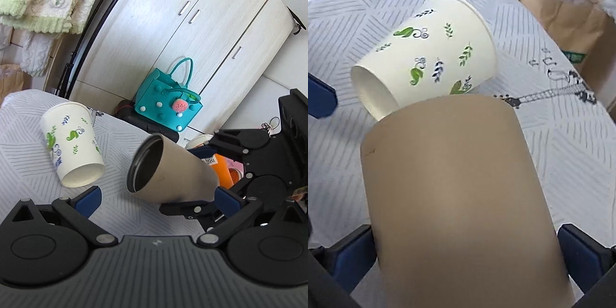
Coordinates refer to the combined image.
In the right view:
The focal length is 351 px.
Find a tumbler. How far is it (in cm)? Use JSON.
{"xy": [457, 200], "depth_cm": 11.0}
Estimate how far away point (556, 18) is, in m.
0.858
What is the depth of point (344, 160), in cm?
21.1
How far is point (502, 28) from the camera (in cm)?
31.5
